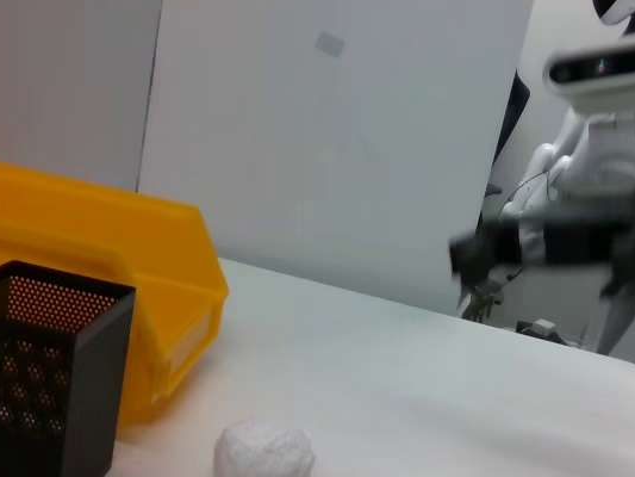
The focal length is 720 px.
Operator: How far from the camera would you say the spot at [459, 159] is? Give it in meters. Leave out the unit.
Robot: 0.799
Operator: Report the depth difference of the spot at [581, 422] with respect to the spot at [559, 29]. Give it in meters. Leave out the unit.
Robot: -1.713
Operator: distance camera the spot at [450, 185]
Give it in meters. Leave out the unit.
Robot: 0.807
